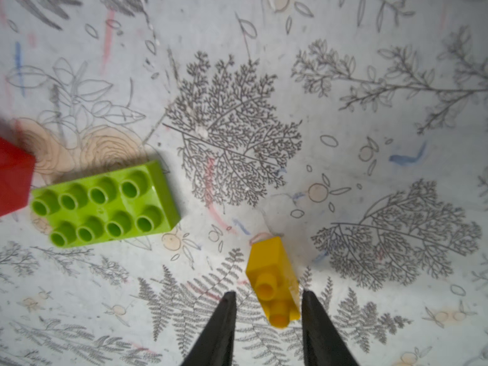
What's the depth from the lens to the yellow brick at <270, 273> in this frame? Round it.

~9 centimetres

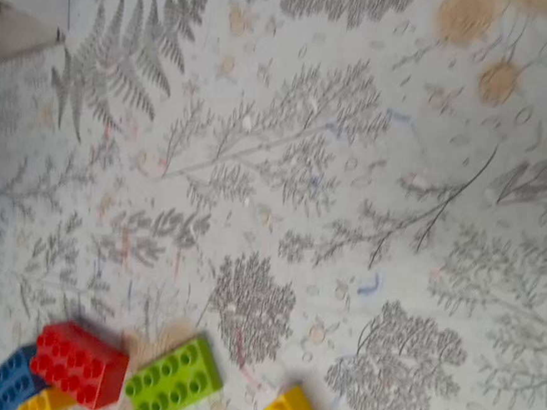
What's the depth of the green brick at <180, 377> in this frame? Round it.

~26 centimetres

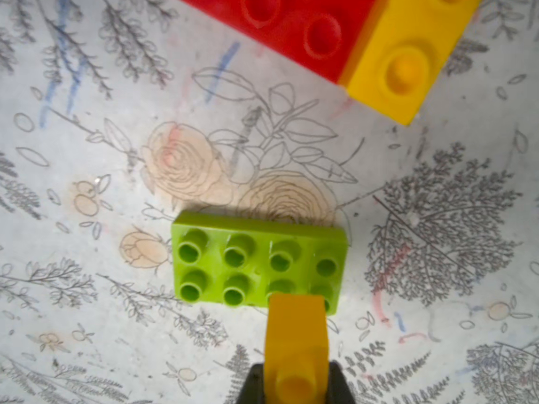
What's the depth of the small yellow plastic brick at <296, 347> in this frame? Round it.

~8 centimetres

